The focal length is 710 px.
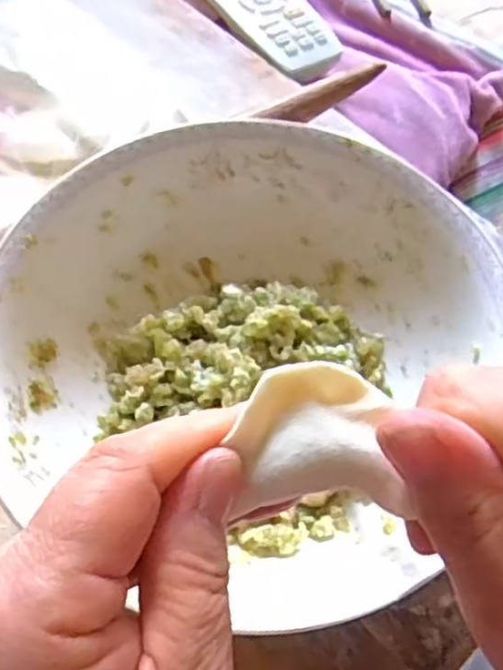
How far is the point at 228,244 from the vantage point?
1.179ft

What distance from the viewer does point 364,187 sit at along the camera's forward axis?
1.115 feet

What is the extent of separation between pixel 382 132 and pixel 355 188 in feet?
0.511

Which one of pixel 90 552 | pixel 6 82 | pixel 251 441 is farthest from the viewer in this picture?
pixel 6 82

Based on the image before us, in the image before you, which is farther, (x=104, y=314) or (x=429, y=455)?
(x=104, y=314)

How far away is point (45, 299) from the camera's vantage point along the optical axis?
312 mm

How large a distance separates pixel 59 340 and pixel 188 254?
0.079 metres

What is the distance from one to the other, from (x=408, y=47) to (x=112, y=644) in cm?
49.2

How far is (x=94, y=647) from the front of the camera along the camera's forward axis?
0.441 feet

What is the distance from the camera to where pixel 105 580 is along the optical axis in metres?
0.138

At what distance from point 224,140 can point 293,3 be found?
19.3 centimetres

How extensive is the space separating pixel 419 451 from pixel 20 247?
0.209 meters

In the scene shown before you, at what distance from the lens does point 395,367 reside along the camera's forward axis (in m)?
0.338

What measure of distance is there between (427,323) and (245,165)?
0.113m

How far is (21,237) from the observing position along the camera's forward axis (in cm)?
30.0

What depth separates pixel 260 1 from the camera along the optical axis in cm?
48.5

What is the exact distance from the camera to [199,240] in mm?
356

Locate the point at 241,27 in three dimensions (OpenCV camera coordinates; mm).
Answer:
(-7, -194, 473)

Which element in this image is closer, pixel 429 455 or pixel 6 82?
pixel 429 455

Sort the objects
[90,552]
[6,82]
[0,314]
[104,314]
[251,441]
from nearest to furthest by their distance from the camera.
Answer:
[90,552]
[251,441]
[0,314]
[104,314]
[6,82]

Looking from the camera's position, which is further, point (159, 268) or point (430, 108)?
point (430, 108)

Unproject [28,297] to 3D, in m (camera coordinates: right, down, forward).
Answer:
(-0.096, -0.016, 0.304)

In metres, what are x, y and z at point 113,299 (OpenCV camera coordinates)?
(-0.067, -0.017, 0.343)
